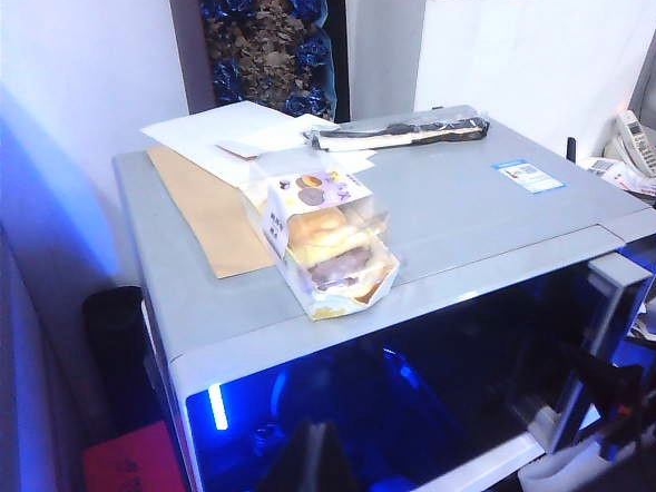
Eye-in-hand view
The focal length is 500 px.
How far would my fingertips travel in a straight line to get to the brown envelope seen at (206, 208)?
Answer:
36.0 cm
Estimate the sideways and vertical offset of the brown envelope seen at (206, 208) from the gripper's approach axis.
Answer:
12.9 cm left and 11.5 cm down
